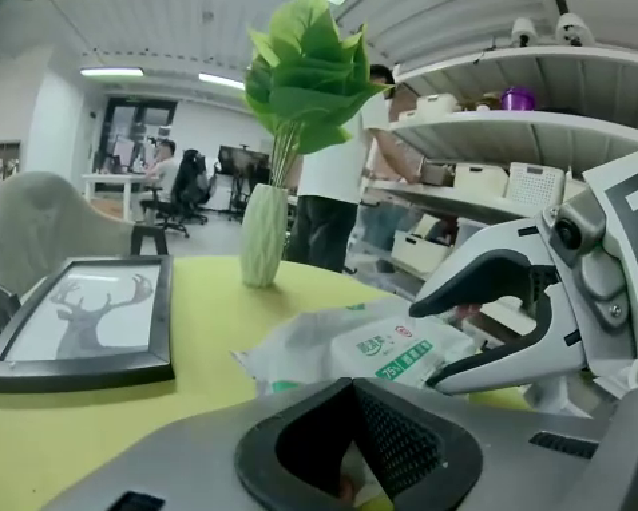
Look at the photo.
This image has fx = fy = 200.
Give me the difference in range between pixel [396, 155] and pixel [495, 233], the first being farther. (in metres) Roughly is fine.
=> approx. 0.77 m
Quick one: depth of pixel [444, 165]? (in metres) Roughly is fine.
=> approx. 1.47 m
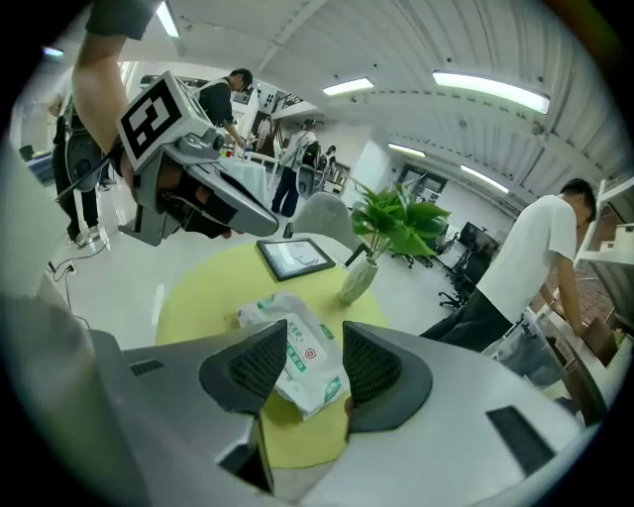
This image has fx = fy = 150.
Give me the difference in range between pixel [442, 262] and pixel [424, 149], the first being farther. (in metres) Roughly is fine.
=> approx. 0.97 m
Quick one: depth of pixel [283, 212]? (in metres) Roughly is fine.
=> approx. 2.42 m
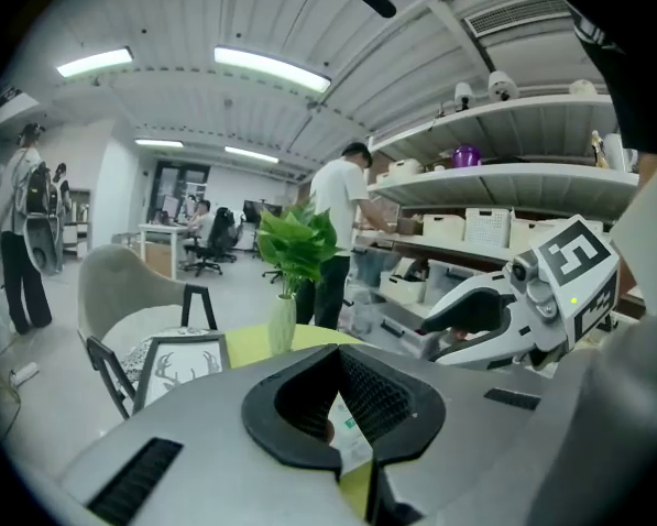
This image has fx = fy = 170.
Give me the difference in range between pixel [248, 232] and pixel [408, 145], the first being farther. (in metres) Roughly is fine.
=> approx. 3.82 m
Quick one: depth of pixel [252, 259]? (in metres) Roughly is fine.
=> approx. 4.29 m
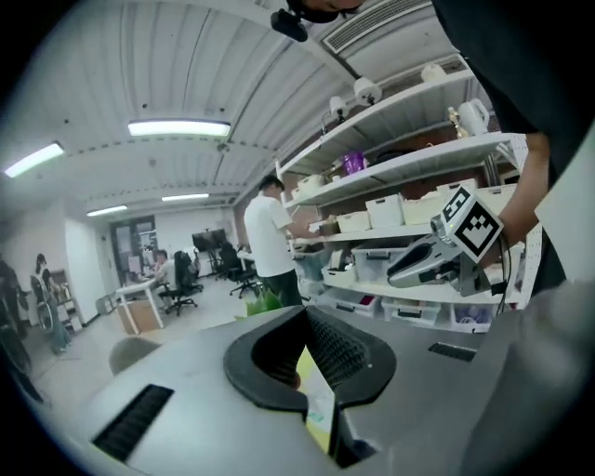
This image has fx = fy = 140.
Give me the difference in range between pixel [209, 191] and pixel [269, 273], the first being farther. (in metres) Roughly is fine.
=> approx. 2.51 m
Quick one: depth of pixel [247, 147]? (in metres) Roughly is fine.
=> approx. 2.33 m
